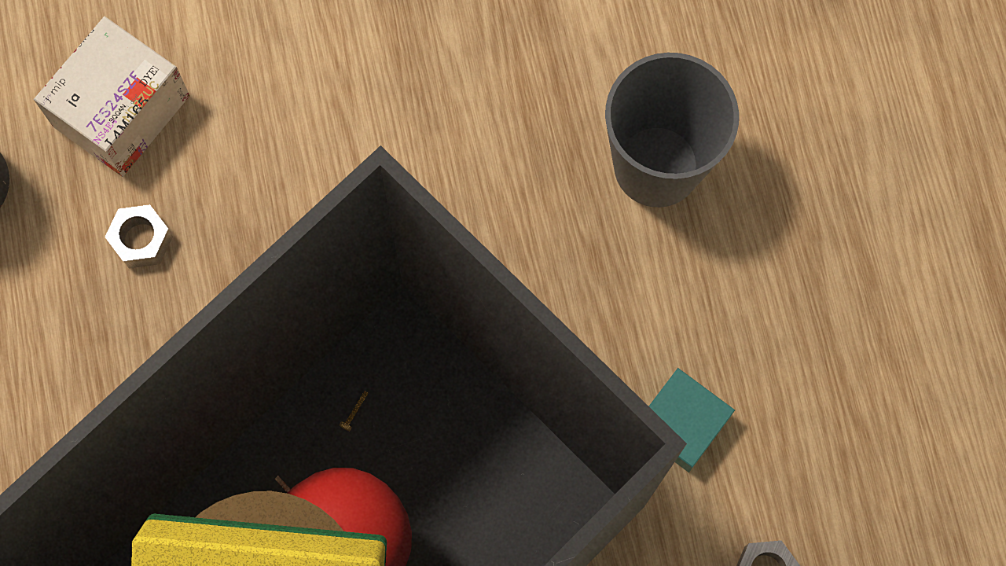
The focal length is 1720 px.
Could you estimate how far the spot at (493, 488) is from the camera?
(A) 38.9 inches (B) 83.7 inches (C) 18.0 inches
(A)
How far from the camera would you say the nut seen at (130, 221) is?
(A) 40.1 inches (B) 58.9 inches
(A)
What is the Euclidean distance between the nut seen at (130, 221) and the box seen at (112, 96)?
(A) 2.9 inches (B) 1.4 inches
(A)
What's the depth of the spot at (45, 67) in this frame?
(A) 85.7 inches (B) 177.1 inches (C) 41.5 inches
(C)
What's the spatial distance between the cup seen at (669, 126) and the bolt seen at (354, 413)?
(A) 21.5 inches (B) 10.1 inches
(B)
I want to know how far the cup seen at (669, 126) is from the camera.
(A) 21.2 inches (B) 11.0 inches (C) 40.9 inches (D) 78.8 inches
(C)
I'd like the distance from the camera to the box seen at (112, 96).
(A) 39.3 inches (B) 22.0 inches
(A)
